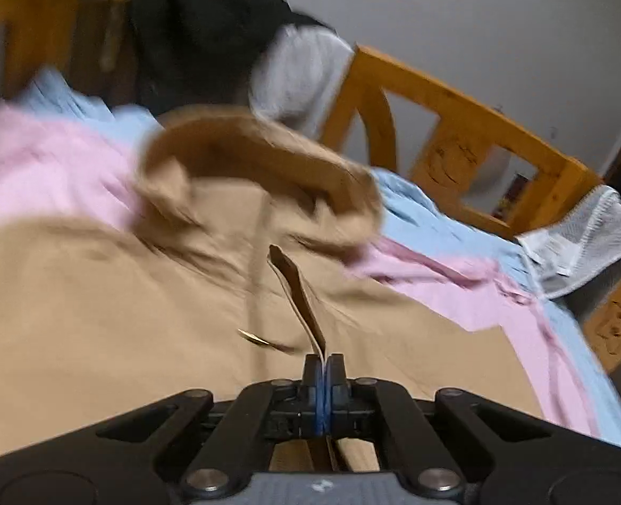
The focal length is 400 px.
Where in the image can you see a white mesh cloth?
[580, 236]

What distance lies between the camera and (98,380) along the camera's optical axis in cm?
23.9

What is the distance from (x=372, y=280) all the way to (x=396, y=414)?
36.5 centimetres

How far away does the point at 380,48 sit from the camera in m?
1.94

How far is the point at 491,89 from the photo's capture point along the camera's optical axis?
2.07 metres

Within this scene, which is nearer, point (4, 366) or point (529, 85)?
point (4, 366)

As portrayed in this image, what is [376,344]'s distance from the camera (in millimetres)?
386

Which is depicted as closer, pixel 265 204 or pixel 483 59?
pixel 265 204

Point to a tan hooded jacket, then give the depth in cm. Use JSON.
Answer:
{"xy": [53, 315], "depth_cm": 25.5}

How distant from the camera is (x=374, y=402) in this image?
0.10m

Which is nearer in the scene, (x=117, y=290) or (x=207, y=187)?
(x=117, y=290)

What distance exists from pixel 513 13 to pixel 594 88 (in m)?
0.85

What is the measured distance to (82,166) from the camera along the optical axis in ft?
1.26

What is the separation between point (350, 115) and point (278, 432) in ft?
2.00

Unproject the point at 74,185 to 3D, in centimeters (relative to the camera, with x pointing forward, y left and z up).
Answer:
(35.8, 24.9, 7.2)

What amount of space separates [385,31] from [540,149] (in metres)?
1.57

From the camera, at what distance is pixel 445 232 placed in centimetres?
67.1

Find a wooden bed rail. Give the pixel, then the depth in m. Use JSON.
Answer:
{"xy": [479, 124], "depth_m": 0.641}

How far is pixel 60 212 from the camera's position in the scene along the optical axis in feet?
1.08

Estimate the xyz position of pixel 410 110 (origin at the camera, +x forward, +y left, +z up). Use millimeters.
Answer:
(2122, -571, 825)
